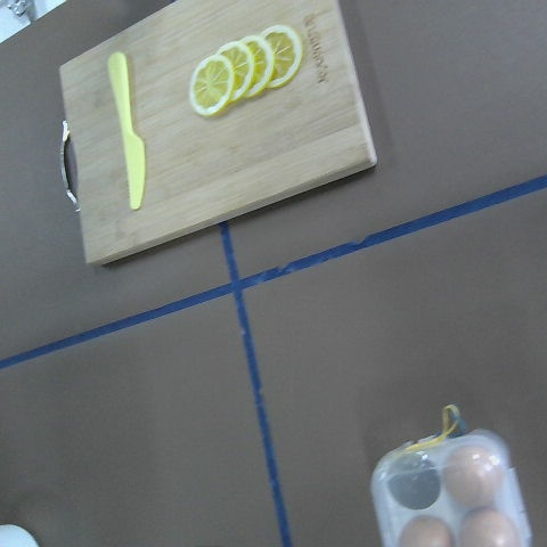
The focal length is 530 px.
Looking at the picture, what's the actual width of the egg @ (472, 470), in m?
Around 0.043 m.
